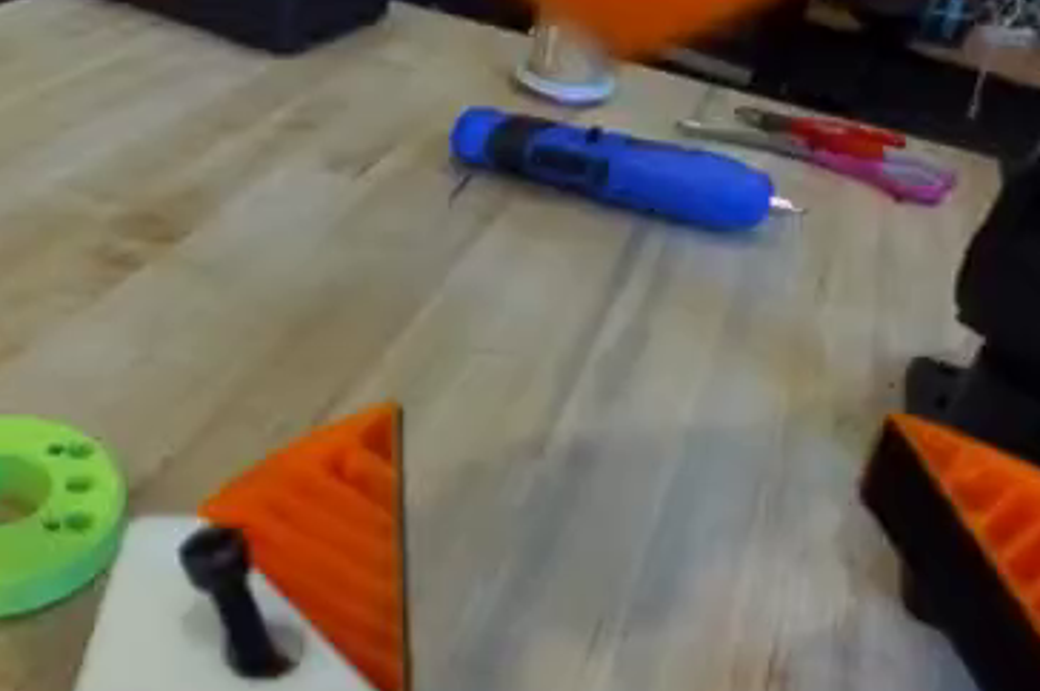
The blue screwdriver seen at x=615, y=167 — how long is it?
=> approx. 20.8 cm
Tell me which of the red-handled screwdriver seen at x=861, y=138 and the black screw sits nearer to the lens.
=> the black screw
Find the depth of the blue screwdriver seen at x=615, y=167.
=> approx. 64.9 cm
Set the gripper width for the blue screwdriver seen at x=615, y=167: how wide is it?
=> approx. 4.6 cm
